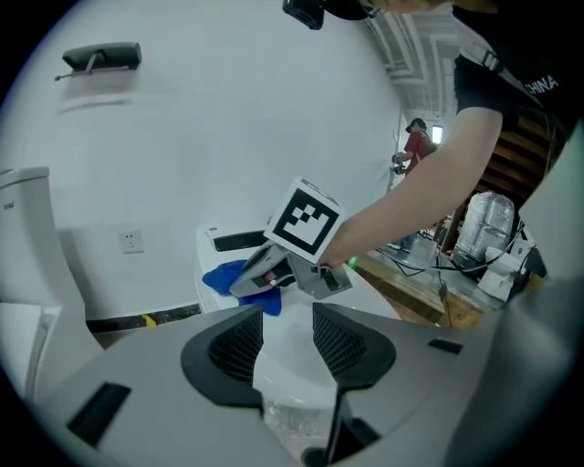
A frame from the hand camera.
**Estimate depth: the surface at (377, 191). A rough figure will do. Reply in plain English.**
About 59 inches.

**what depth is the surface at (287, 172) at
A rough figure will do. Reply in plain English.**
About 26 inches from the camera.

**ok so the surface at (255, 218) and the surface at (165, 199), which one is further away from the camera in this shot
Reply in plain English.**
Farther: the surface at (255, 218)

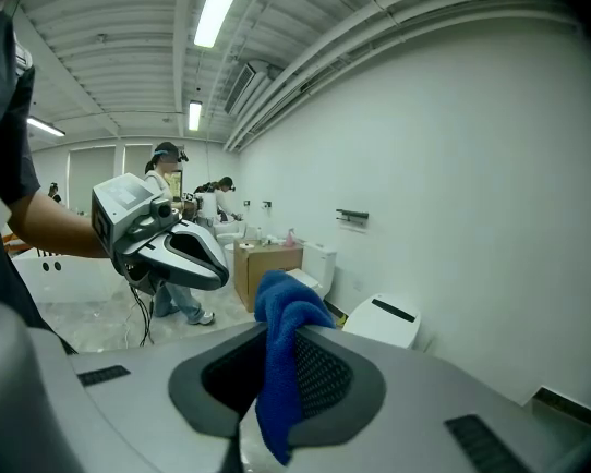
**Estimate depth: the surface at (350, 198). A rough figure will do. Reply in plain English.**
About 61 inches.

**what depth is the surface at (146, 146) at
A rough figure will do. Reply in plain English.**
About 120 inches from the camera.

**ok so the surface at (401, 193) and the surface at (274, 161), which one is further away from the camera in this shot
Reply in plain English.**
Farther: the surface at (274, 161)

